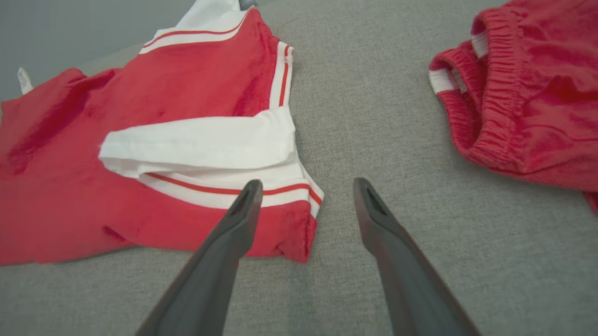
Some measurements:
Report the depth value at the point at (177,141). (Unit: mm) 167 millimeters
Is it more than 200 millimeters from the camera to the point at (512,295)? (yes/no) no
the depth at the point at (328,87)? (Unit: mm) 191 millimeters
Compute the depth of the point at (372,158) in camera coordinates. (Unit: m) 0.156 meters
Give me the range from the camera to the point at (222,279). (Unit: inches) 2.7 inches
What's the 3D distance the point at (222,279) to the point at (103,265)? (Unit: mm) 158 millimeters
